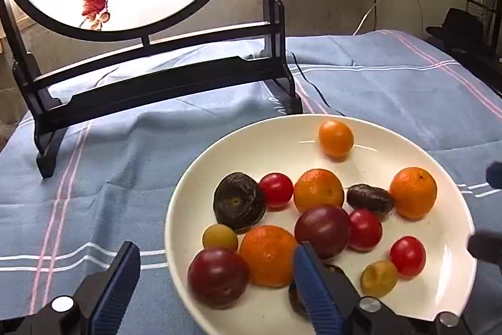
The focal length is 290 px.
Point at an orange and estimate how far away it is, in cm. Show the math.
Pixel: (268, 246)
Opposite edges: (262, 285), (271, 225)
Size in pixels = √((271 - 262)² + (285 - 225)²) = 61 px
Physical size ≈ 4.1 cm
Distance from the camera = focal length · physical size / size in pixels = 290 · 4.1 / 61 = 19.5 cm
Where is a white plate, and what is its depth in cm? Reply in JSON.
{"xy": [260, 330], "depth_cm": 17.0}
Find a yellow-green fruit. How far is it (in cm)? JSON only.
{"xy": [218, 236], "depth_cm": 20.4}
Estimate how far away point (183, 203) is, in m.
0.23
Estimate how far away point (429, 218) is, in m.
0.21
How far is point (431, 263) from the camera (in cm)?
17.7
